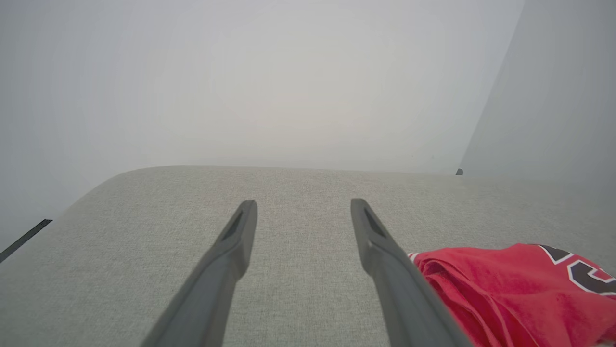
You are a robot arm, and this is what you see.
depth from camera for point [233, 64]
Approximately 564 mm.

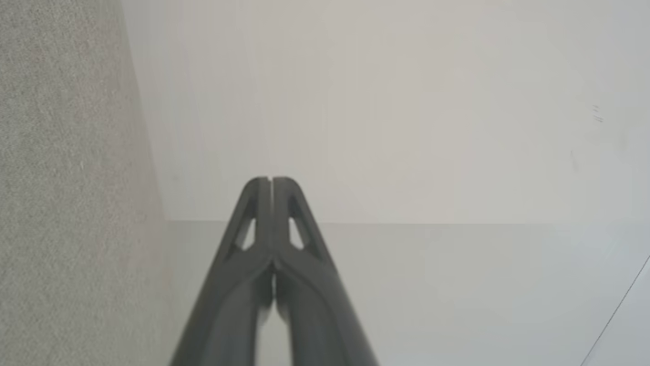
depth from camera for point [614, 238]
Approximately 827 mm.

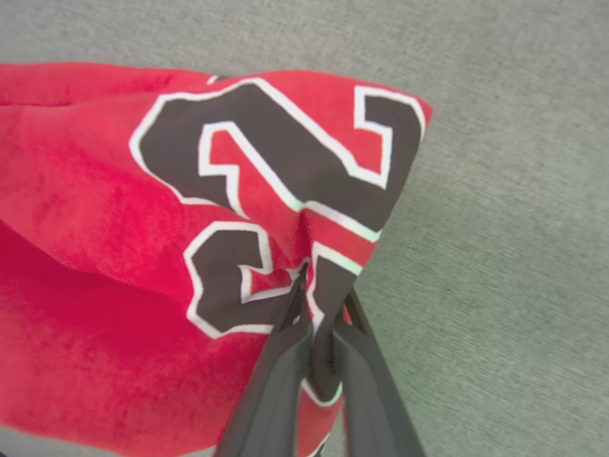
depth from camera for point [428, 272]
Approximately 123 mm.

